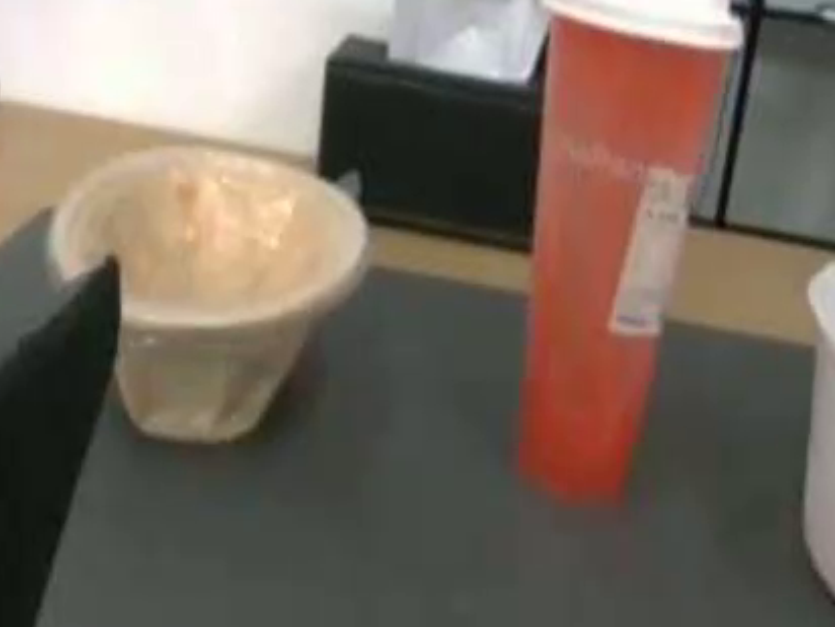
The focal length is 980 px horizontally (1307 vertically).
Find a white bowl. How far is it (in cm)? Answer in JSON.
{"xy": [236, 246], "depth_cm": 56.3}
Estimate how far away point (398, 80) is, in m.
0.747
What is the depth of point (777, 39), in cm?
284.2
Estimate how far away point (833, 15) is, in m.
2.624
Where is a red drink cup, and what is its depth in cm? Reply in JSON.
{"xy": [641, 33], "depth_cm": 40.2}
